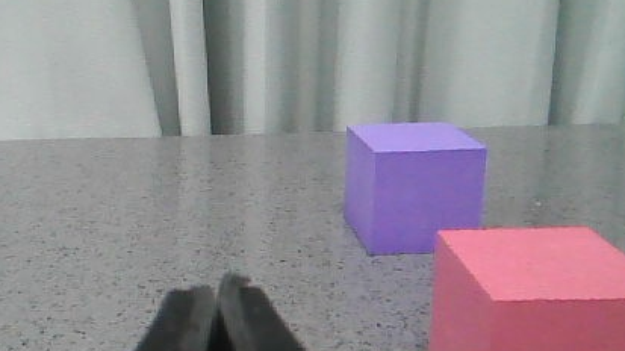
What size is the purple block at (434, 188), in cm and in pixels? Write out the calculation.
Real size ≈ 8.0 cm
Endpoints: (345, 188), (483, 188)
Size in the image = 483 - 345 = 138 px
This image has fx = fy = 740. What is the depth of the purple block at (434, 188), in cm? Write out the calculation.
Distance from the camera = focal length * real size / size in the image = 740 * 8.0 / 138 = 42.9 cm
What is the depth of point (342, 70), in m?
0.670
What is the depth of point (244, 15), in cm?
64.7
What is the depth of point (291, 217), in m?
0.469
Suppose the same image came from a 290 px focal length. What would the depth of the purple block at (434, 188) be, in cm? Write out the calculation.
Distance from the camera = focal length * real size / size in the image = 290 * 8.0 / 138 = 16.8 cm
